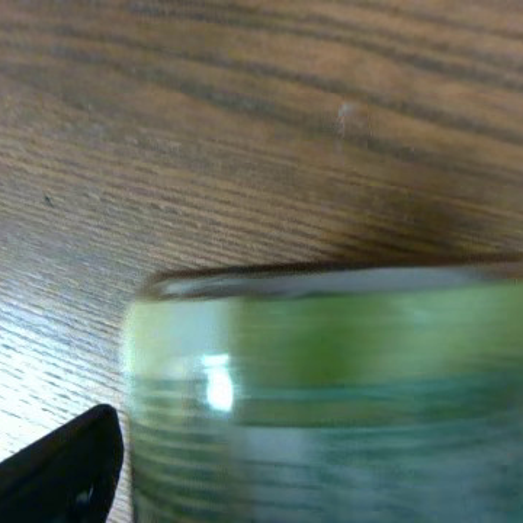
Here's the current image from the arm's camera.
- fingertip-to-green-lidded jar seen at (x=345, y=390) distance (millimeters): 32
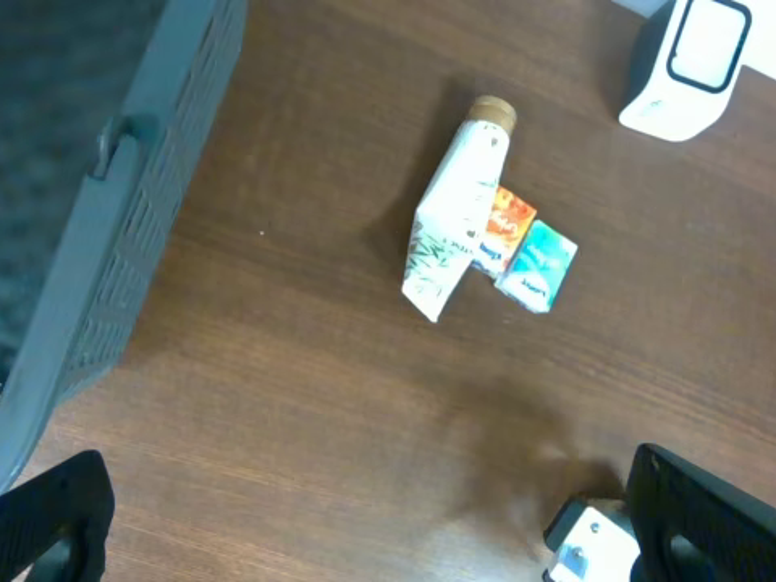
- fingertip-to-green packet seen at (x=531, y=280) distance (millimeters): 422
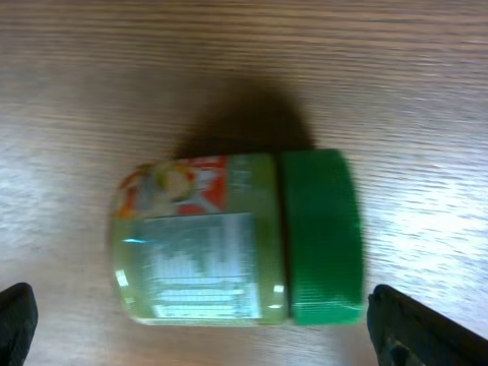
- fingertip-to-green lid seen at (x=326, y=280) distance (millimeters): 41
